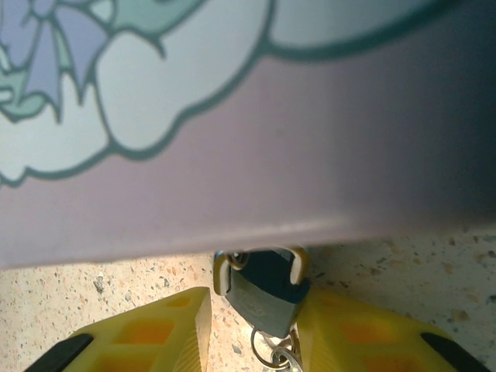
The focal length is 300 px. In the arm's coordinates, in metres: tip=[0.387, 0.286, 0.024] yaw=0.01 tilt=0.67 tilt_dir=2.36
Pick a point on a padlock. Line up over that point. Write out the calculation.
Padlock: at (260, 283)
Where the gripper would land: (253, 301)
Offset right in the image ≈ 0.010 m
Offset up in the image ≈ 0.012 m
Image right, in the arm's axes = (cos(yaw), sin(yaw)) = (cos(0.01), sin(0.01)) = (1.000, 0.010)
Image up, in the arm's axes = (-sin(yaw), cos(yaw)) = (-0.010, 1.000)
Move = offset right × image right + offset up × image up = 0.010 × (1.000, 0.010) + 0.012 × (-0.010, 1.000) = (0.010, 0.012) m
Target = tip + move = (0.387, 0.286) + (0.010, 0.012) = (0.397, 0.298) m
Distance to move = √(0.010² + 0.012²) = 0.016 m
Lined up before moving (within 0.02 m)? 0.016 < 0.02, so yes
